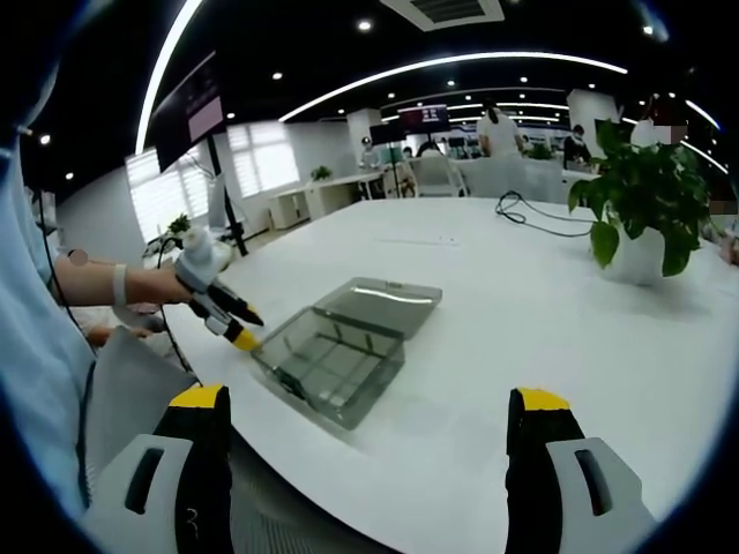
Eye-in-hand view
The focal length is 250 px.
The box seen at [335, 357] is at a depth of 311mm.
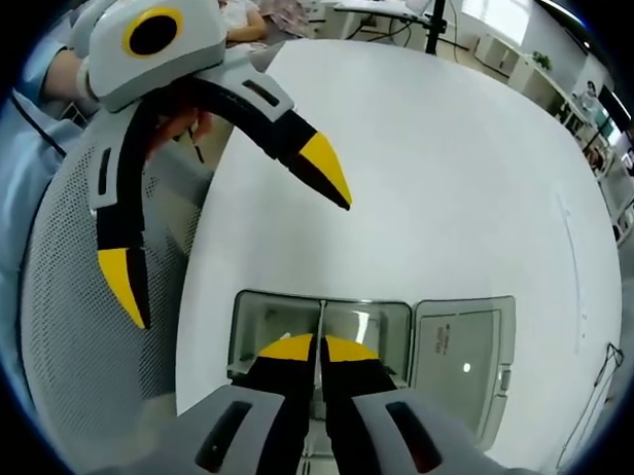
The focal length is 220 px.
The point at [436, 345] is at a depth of 129mm.
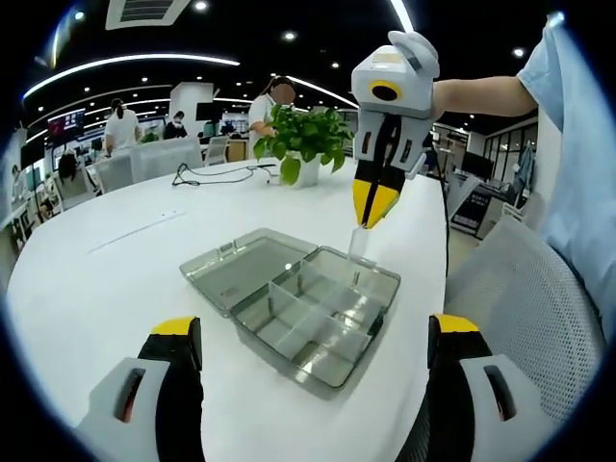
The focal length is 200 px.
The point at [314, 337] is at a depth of 193mm.
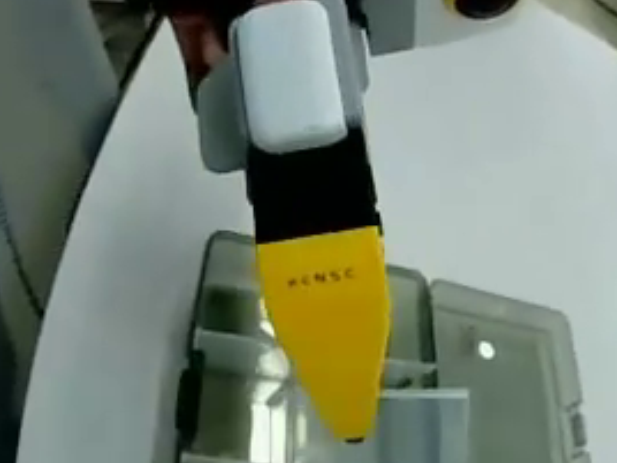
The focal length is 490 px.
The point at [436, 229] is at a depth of 340mm.
